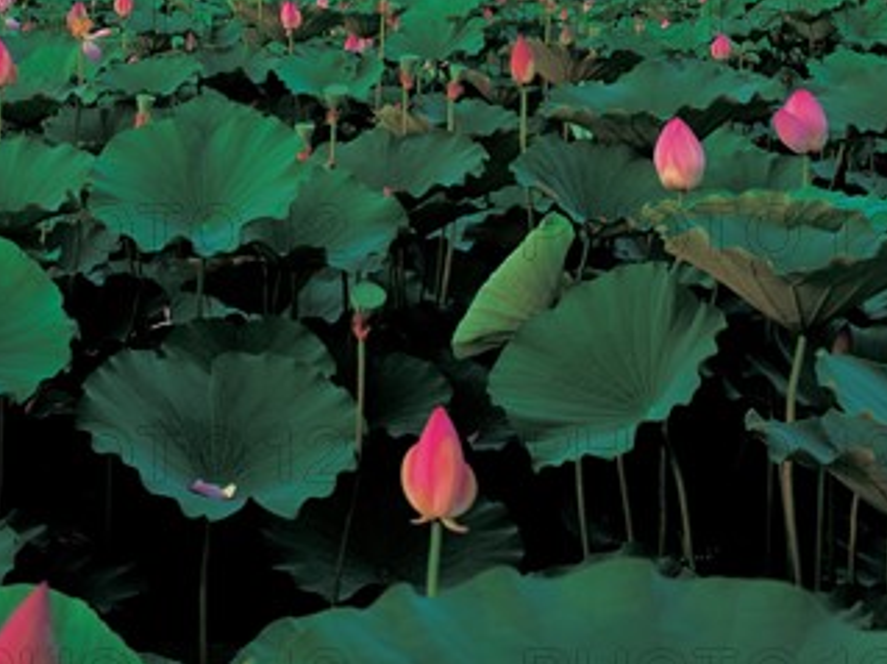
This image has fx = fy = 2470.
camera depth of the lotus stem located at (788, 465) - 11.3 feet
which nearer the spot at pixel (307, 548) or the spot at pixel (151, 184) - the spot at pixel (307, 548)
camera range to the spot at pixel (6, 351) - 12.0 feet
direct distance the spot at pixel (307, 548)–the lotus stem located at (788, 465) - 2.4 feet
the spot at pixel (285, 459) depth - 12.0 feet
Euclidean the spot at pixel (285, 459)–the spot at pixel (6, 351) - 1.5 feet
